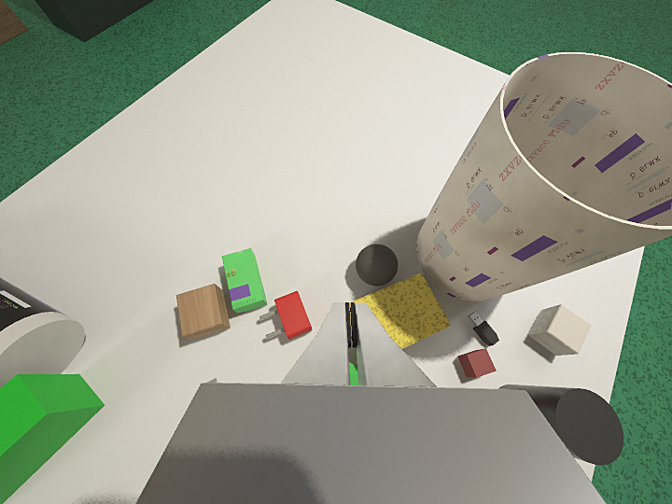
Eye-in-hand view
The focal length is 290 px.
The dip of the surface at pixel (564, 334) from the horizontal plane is 0 deg.
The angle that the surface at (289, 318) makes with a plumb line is 90 deg.
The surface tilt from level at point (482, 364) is 0 deg.
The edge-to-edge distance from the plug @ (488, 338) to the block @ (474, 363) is 11 millimeters.
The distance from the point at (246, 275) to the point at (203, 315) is 52 millimeters.
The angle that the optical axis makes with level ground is 67 deg.
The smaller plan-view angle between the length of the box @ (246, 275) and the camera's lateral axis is 71 deg.
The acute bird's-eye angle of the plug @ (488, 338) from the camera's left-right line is 56 deg.
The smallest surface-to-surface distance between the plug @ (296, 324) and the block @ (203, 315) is 30 millimeters.
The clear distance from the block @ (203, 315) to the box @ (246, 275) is 10 millimeters.
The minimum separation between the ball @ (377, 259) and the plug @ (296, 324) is 62 millimeters.
